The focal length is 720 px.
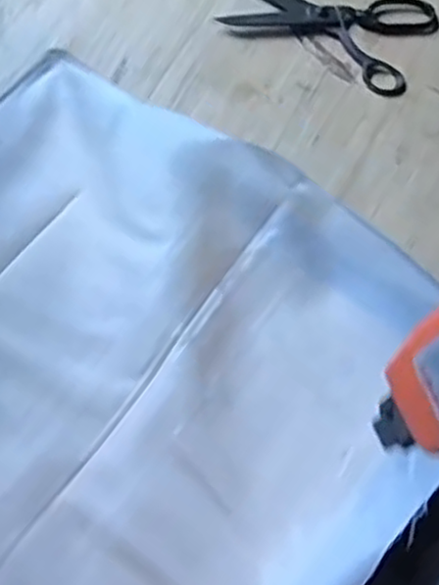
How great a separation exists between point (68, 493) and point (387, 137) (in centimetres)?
38.4

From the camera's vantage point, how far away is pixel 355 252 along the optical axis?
0.52 meters

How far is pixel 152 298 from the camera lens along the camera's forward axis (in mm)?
485

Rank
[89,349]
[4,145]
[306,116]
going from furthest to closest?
[306,116] → [4,145] → [89,349]

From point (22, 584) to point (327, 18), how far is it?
515mm

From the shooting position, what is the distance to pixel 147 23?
0.64 meters

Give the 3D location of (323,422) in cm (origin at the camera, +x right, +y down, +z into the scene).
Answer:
(7.0, 8.8, 48.4)

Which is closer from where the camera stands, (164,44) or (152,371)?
(152,371)

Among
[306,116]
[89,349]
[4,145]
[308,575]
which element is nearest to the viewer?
[308,575]

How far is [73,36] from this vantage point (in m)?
0.64

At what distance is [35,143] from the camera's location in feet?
1.74

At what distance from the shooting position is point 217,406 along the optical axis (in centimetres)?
47.4

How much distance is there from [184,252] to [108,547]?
0.20 m

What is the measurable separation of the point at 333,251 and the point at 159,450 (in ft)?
0.61

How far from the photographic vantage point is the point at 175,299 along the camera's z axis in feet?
1.59

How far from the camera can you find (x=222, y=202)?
0.51 metres

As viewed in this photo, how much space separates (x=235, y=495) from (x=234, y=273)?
149 millimetres

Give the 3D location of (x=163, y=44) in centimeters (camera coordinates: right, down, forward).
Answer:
(-4.9, -21.5, 63.4)

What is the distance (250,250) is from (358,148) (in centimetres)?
16.4

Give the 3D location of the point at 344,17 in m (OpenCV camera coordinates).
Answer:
(0.110, -0.242, 0.648)

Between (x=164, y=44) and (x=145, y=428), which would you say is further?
(x=164, y=44)

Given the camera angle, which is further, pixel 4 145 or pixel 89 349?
pixel 4 145

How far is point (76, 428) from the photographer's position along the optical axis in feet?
1.53
